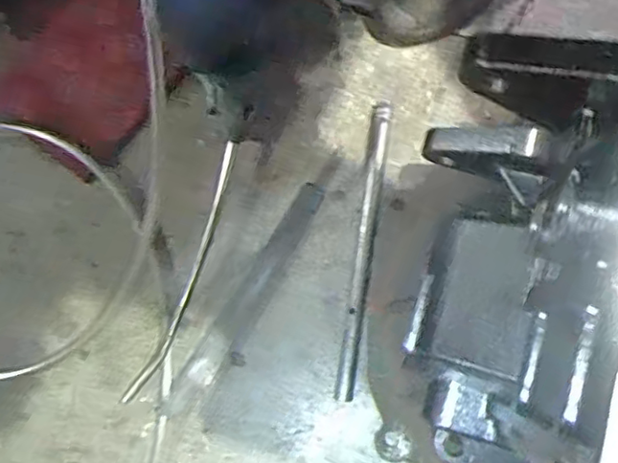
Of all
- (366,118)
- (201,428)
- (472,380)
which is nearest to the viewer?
(472,380)

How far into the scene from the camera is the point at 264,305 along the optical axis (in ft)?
1.932

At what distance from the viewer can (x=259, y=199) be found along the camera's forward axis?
0.619 metres

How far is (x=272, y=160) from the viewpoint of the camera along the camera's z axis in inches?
24.69

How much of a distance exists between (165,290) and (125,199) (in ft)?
0.324

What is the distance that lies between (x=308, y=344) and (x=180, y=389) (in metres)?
0.125

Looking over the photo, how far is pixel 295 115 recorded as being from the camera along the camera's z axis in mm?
638

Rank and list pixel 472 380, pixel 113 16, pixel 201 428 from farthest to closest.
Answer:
1. pixel 113 16
2. pixel 201 428
3. pixel 472 380

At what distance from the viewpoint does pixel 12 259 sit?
0.638m

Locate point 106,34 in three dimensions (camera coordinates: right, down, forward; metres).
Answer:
(-0.223, -0.217, 0.685)

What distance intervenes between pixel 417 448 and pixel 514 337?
0.281 metres

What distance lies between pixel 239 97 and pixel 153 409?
0.311 m

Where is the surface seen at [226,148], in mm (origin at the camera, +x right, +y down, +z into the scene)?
(-81, -81, 606)

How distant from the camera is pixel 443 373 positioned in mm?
303

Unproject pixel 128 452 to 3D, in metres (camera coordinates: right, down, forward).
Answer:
(-0.166, 0.205, 0.574)

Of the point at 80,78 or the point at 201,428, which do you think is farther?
the point at 80,78

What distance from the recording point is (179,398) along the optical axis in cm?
57.4

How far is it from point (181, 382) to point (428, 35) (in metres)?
0.417

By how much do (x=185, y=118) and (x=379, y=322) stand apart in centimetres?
27.6

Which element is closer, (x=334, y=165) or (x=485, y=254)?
(x=485, y=254)

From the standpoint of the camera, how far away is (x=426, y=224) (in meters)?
0.595

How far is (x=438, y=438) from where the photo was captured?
0.361 metres

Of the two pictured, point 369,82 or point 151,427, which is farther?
point 369,82
